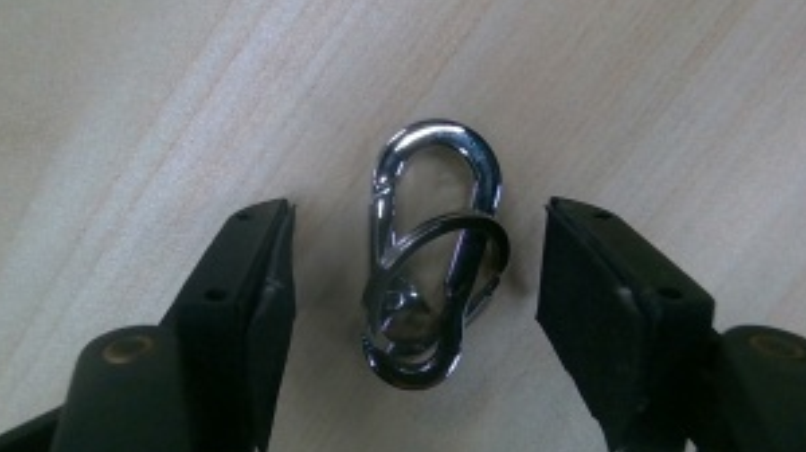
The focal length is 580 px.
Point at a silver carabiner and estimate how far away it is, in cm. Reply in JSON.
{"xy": [412, 340], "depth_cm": 9.3}
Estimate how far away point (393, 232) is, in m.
0.103
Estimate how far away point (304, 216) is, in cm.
11.0
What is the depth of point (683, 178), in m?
0.114
